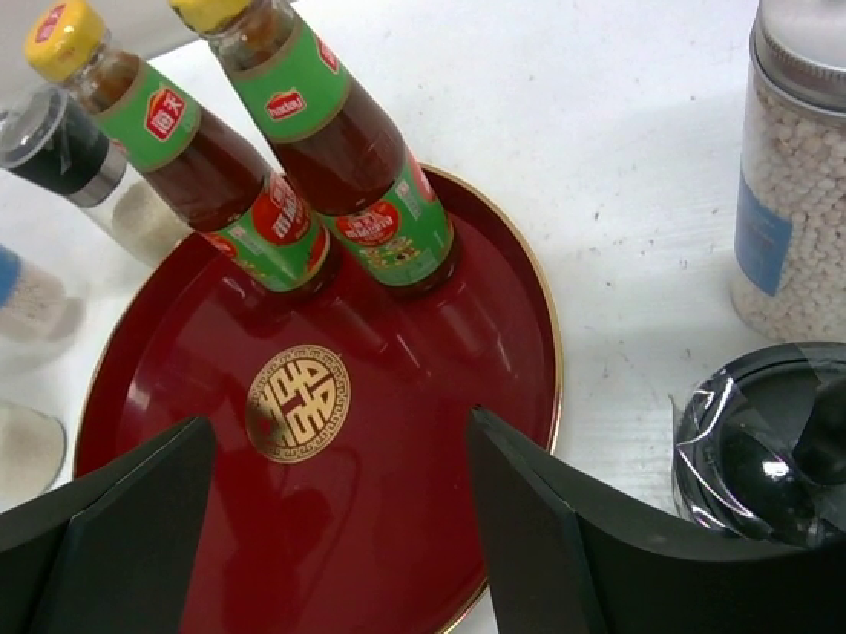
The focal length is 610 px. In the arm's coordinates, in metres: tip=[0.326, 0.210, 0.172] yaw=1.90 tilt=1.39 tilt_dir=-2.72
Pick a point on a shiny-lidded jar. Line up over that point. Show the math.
Shiny-lidded jar: at (790, 242)
Where the gripper would land: (506, 533)
Offset right in the picture ≈ 0.121 m
Offset up in the picture ≈ 0.062 m
Picture right, in the arm's axes = (cos(yaw), sin(yaw)) = (cos(1.90), sin(1.90)) = (-0.323, 0.946)
Picture up, in the arm's axes = (-sin(yaw), cos(yaw)) = (-0.946, -0.323)
Move = offset right · picture right + offset up · picture up = 0.121 · (-0.323, 0.946) + 0.062 · (-0.946, -0.323) = (-0.098, 0.094) m
New position = tip + move = (0.326, 0.210) + (-0.098, 0.094) = (0.228, 0.304) m
Distance to move = √((-0.098)² + 0.094²) = 0.136 m
Lined up before moving (within 0.02 m)? 0.136 ≥ 0.02, so no
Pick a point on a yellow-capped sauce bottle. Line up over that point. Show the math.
Yellow-capped sauce bottle: at (341, 147)
Where the gripper would land: (506, 533)
Offset right in the picture ≈ -0.015 m
Offset up in the picture ≈ 0.130 m
Picture right, in the arm's axes = (cos(yaw), sin(yaw)) = (cos(1.90), sin(1.90)) = (-0.323, 0.946)
Picture up, in the arm's axes = (-sin(yaw), cos(yaw)) = (-0.946, -0.323)
Move = offset right · picture right + offset up · picture up = -0.015 · (-0.323, 0.946) + 0.130 · (-0.946, -0.323) = (-0.118, -0.056) m
New position = tip + move = (0.326, 0.210) + (-0.118, -0.056) = (0.208, 0.154) m
Distance to move = √((-0.118)² + (-0.056)²) = 0.131 m
Lined up before moving (within 0.02 m)? 0.131 ≥ 0.02, so no
